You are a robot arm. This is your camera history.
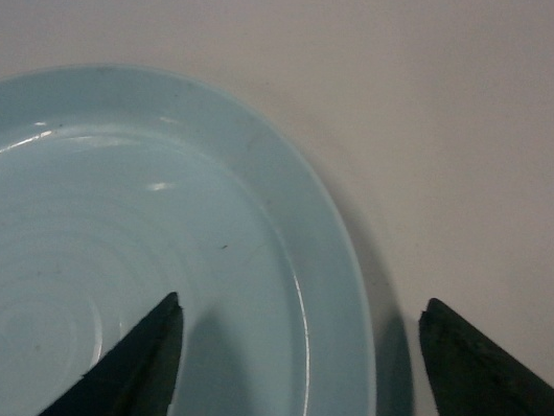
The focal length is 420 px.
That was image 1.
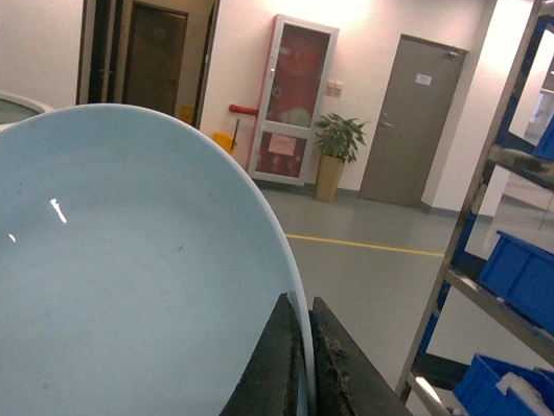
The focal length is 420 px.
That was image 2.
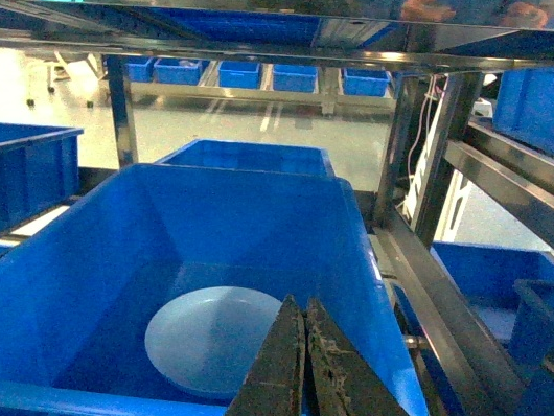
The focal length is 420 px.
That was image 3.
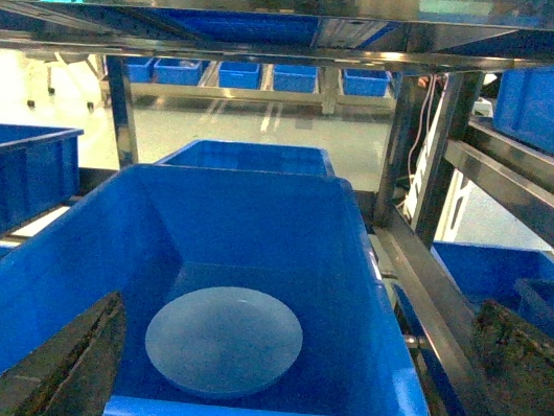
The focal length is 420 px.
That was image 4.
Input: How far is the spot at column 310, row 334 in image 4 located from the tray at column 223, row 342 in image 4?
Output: The real-world distance between the spot at column 310, row 334 in image 4 and the tray at column 223, row 342 in image 4 is approximately 4.5 in.
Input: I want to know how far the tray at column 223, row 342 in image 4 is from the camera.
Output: The camera is separated from the tray at column 223, row 342 in image 4 by 20.2 in.
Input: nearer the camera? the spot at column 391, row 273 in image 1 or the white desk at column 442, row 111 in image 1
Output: From the camera's viewpoint, the closer of the spot at column 391, row 273 in image 1 and the white desk at column 442, row 111 in image 1 is the spot at column 391, row 273 in image 1.
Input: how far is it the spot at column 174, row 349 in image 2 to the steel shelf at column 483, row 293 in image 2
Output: As the crow flies, the spot at column 174, row 349 in image 2 to the steel shelf at column 483, row 293 in image 2 is 53.2 in.
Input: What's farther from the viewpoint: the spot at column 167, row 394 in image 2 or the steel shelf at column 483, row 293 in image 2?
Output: Of the spot at column 167, row 394 in image 2 and the steel shelf at column 483, row 293 in image 2, the one with the larger depth is the steel shelf at column 483, row 293 in image 2.
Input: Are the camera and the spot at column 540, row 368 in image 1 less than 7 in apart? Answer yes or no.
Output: Yes
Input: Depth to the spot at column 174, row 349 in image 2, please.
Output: The distance between the camera and the spot at column 174, row 349 in image 2 comes out to 4.6 in.
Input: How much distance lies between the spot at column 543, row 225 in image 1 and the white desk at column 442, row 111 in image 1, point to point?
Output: The vector from the spot at column 543, row 225 in image 1 to the white desk at column 442, row 111 in image 1 has a length of 1.9 in.
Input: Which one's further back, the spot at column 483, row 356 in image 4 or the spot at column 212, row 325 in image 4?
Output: Between the spot at column 483, row 356 in image 4 and the spot at column 212, row 325 in image 4, the one lying at greater depth is the spot at column 212, row 325 in image 4.
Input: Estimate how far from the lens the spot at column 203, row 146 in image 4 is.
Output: The distance from the camera to the spot at column 203, row 146 in image 4 is 42.5 in.
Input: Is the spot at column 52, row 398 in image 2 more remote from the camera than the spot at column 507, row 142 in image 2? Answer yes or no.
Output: No
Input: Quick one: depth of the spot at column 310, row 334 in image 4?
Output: The spot at column 310, row 334 in image 4 sits 21.3 in from the camera.
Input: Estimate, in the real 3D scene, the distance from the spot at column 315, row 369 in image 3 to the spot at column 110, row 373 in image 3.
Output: The vector from the spot at column 315, row 369 in image 3 to the spot at column 110, row 373 in image 3 has a length of 17.8 in.
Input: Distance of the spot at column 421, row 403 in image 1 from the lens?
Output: In camera coordinates, the spot at column 421, row 403 in image 1 has a depth of 3.8 in.
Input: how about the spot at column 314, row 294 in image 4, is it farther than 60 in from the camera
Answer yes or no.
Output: No
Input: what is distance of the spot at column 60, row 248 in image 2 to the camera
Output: The spot at column 60, row 248 in image 2 is at a depth of 5.5 in.
